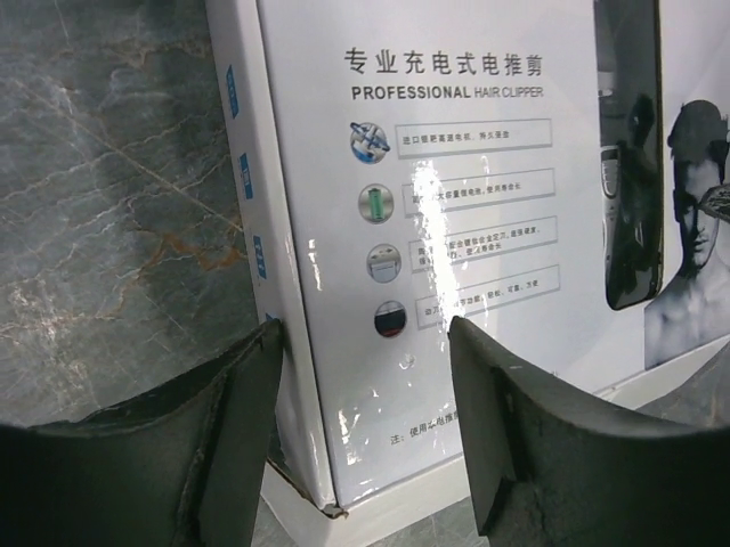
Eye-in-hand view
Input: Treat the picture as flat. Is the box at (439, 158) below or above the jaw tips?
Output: Above.
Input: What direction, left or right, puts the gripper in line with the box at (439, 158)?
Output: Right.
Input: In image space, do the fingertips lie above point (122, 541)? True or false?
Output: True.
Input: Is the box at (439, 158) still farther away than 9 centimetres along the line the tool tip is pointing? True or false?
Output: False.
